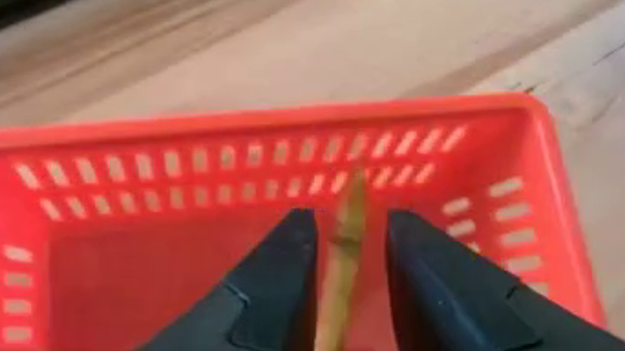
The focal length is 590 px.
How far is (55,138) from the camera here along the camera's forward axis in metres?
0.129

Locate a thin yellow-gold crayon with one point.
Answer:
(335, 297)

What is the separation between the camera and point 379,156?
0.164 metres

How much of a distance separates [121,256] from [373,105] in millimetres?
87

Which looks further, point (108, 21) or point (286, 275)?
point (108, 21)

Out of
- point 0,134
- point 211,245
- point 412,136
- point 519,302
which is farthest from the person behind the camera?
point 211,245

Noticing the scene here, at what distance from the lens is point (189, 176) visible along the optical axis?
155 mm

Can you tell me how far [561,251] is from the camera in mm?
148

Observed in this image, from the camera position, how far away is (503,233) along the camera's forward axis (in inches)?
6.61

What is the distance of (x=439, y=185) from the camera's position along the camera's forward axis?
185 mm

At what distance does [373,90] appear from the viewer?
0.208 metres

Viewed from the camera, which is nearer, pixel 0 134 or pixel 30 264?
pixel 0 134

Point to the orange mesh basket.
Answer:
[225,258]

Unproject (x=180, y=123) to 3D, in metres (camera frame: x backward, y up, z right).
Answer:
(-0.135, 0.012, -0.030)

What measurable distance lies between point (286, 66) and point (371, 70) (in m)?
0.031

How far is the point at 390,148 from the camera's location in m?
0.161

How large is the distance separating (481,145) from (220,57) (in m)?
0.092

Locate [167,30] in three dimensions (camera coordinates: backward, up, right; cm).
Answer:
(-20.0, 5.0, -5.0)

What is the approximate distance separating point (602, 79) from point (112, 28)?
183 mm
